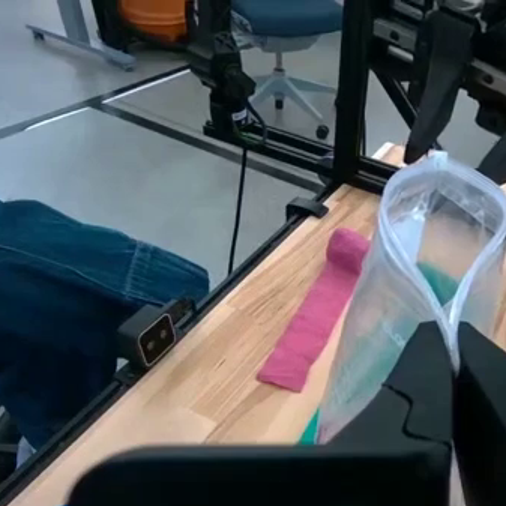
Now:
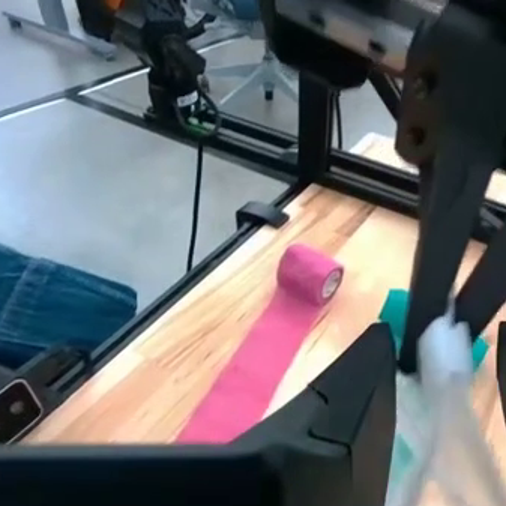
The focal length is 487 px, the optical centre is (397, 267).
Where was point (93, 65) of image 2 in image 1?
[112, 75]
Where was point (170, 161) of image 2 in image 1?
[191, 165]
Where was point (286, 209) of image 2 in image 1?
[325, 203]
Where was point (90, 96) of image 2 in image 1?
[112, 105]
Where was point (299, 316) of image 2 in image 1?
[344, 281]
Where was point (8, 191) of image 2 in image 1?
[45, 193]
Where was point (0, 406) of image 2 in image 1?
[156, 331]
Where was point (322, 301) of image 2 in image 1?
[361, 270]
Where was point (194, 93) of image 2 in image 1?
[245, 110]
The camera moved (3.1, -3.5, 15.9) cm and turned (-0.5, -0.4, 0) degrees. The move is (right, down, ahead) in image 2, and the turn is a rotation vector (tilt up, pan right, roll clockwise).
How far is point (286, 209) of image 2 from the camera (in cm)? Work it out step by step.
Same point in image 1: (325, 203)
Lens distortion: small
Corrected for the turn = (325, 203) rotated by (0.5, 0.4, 0) degrees = (328, 199)
Disparity in x = 328 - 286 = 42 px
Pixels from centre = 328 - 397 = -69 px
Depth = (focal length * move right - pixels from centre * move ahead) / disparity = (487 * 3.1 - (-69) * 15.9) / 42 = (1509.7 - (-1097.1)) / 42 = 2606.8 / 42 = 62.1 cm
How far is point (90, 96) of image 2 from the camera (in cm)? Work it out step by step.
Same point in image 1: (112, 105)
Lens distortion: small
Corrected for the turn = (112, 105) rotated by (0.5, 0.4, 0) degrees = (116, 101)
Disparity in x = 116 - 90 = 26 px
Pixels from centre = 116 - 397 = -281 px
Depth = (focal length * move right - pixels from centre * move ahead) / disparity = (487 * 3.1 - (-281) * 15.9) / 26 = (1509.7 - (-4467.9)) / 26 = 5977.6 / 26 = 229.9 cm
